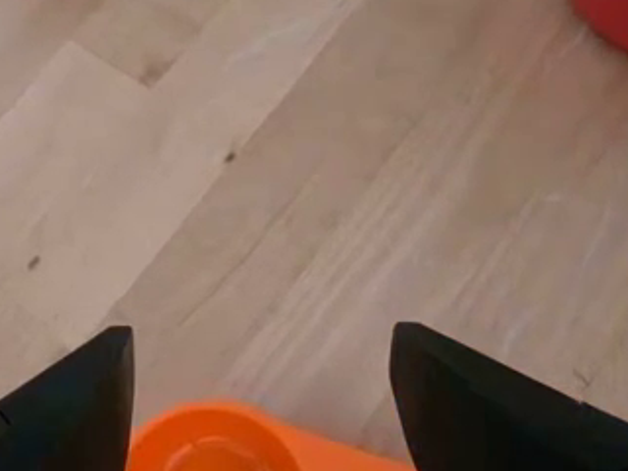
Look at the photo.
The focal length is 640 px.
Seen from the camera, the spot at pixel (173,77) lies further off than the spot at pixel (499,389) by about 168 millimetres.
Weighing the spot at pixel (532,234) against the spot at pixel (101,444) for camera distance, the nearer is the spot at pixel (101,444).
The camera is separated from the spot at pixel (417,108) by 245 millimetres.
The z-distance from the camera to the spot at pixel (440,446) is 92 millimetres.
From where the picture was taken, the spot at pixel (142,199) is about 235 millimetres away.
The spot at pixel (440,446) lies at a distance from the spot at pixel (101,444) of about 47 millimetres.
